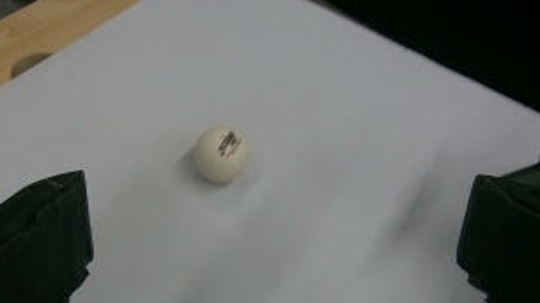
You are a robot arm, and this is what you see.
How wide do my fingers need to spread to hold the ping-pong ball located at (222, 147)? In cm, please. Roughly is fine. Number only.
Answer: 4
